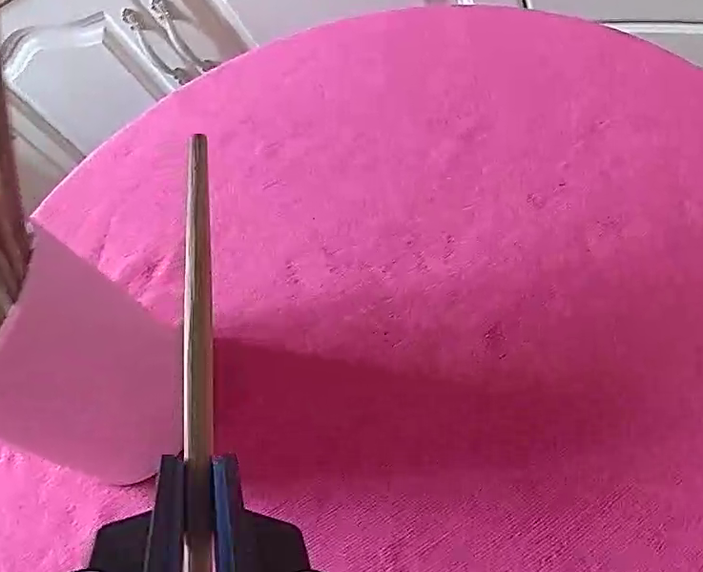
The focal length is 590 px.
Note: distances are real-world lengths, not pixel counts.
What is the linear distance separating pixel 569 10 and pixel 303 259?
0.424m

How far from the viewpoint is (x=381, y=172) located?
27.6 centimetres

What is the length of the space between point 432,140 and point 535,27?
9.8cm

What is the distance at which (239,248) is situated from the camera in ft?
0.935

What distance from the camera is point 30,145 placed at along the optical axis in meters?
0.891

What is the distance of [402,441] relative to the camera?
21.0 centimetres

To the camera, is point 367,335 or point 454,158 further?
point 454,158

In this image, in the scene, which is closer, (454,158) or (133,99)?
(454,158)

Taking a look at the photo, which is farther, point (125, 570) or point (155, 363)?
point (155, 363)

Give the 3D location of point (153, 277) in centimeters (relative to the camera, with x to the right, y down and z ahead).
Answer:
(-10.4, -0.5, 29.8)

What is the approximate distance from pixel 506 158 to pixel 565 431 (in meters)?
0.121

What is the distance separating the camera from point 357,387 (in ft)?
0.745

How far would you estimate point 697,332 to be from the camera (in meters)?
0.189

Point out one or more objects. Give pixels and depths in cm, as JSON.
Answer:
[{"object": "round pink table", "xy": [528, 329], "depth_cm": 21.4}, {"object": "pale pink cup", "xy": [80, 377], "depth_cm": 18.6}]

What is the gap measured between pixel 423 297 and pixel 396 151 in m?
0.081

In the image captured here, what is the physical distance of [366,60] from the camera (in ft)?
1.056

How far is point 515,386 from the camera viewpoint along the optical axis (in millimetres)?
206

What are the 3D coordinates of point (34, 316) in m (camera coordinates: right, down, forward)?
(-0.099, 0.009, 0.166)
